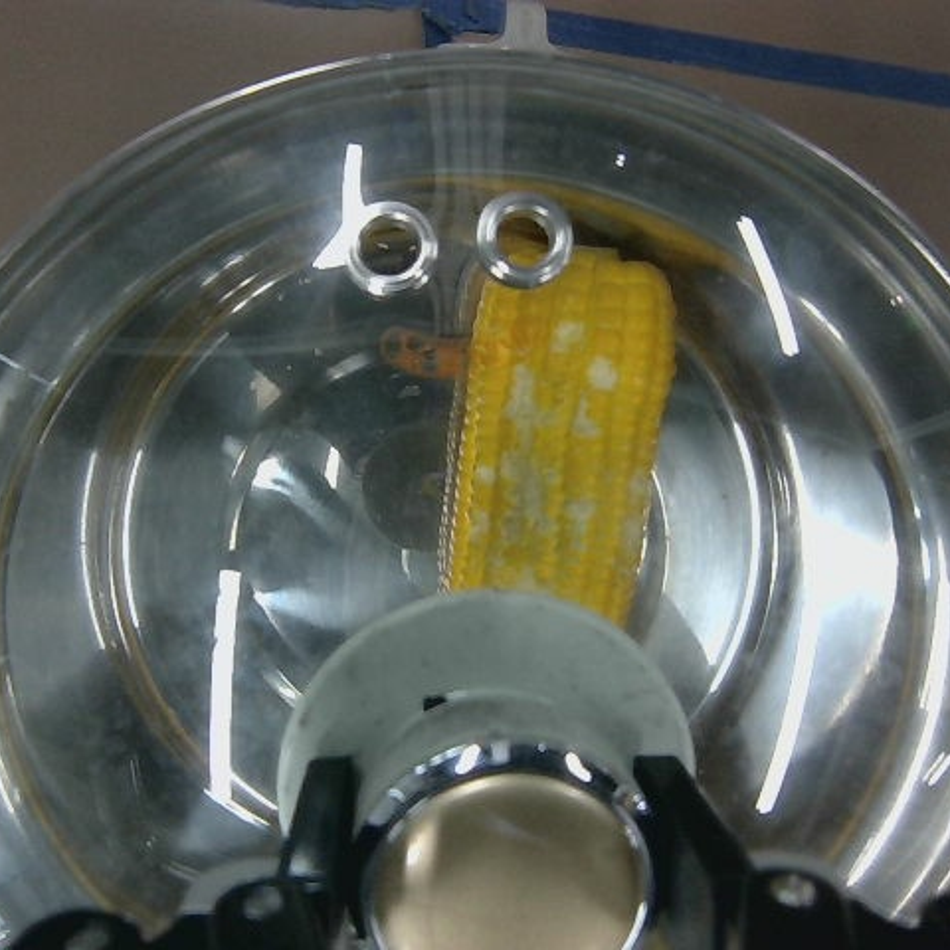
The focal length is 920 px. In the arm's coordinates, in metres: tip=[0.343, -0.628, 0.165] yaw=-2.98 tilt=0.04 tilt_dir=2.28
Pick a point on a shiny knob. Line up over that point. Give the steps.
Shiny knob: at (501, 869)
Going straight down, the gripper lands at: (493, 806)
Error right in the picture ≈ -0.001 m
Error up in the picture ≈ 0.006 m, ignoring height (the point only appears below the landing spot because of the viewpoint)
Picture right, in the arm's axes = (cos(yaw), sin(yaw)) = (cos(-2.98), sin(-2.98)) = (-0.987, -0.161)
Picture up, in the arm's axes = (-sin(yaw), cos(yaw)) = (0.161, -0.987)
Move = error right × picture right + error up × picture up = -0.001 × (-0.987, -0.161) + 0.006 × (0.161, -0.987) = (0.002, -0.006) m
Goal = tip + move = (0.343, -0.628) + (0.002, -0.006) = (0.345, -0.634) m
Distance to move = √(0.002² + (-0.006)²) = 0.006 m
Lined up before moving (within 0.02 m)? 0.006 < 0.02, so yes
